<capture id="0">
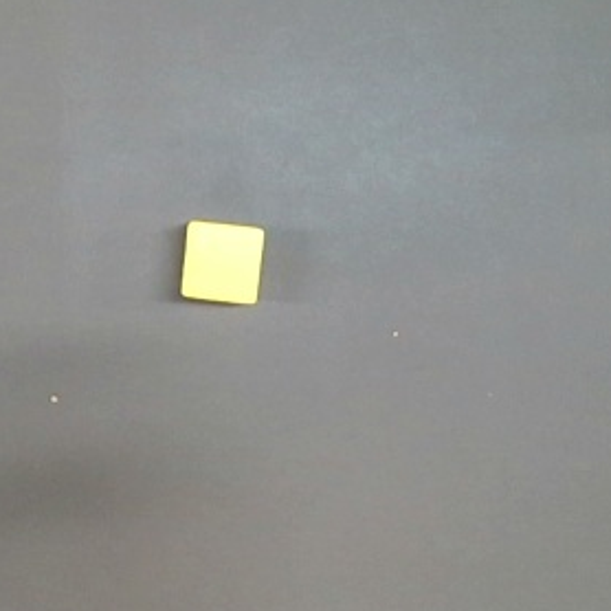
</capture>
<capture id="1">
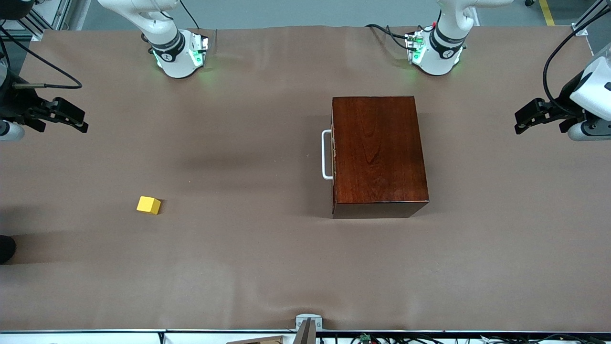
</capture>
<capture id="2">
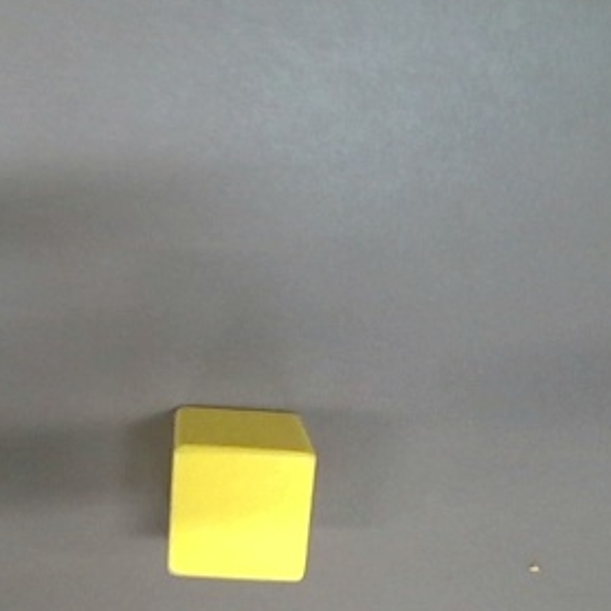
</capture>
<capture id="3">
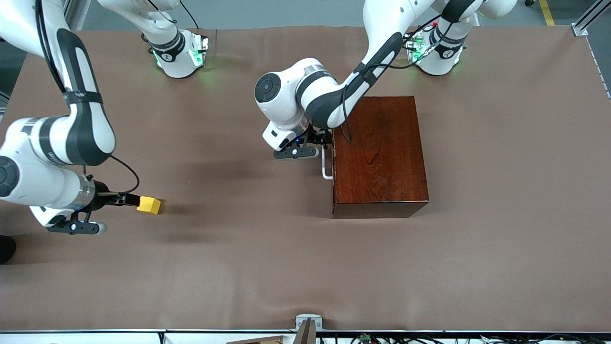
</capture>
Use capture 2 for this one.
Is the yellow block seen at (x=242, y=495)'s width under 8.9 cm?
yes

